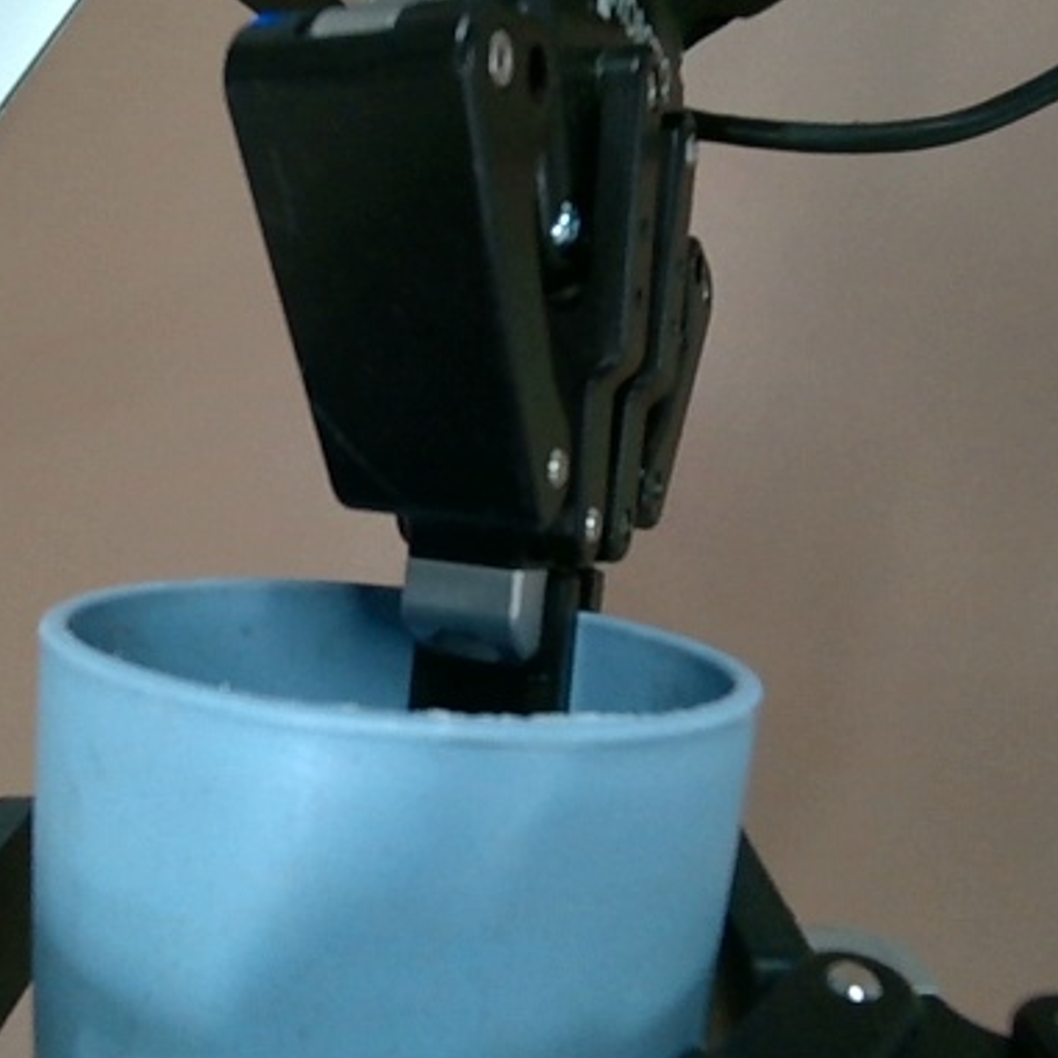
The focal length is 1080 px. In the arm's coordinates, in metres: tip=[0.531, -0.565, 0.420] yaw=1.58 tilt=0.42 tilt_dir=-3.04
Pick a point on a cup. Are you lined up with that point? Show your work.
Cup: at (320, 898)
Going straight down, the gripper lands at: (357, 865)
Gap right in the image ≈ 0.004 m
Gap up in the image ≈ -0.001 m
Image right, in the arm's axes = (cos(yaw), sin(yaw)) = (cos(1.58), sin(1.58)) = (-0.009, 1.000)
Image up, in the arm's axes = (-sin(yaw), cos(yaw)) = (-1.000, -0.009)
Move = gap right × image right + gap up × image up = 0.004 × (-0.009, 1.000) + (-0.001) × (-1.000, -0.009) = (0.001, 0.004) m
Target = tip + move = (0.531, -0.565) + (0.001, 0.004) = (0.532, -0.561) m
Distance to move = √(0.001² + 0.004²) = 0.004 m
Lined up (within 0.02 m)? 0.004 < 0.02, so yes
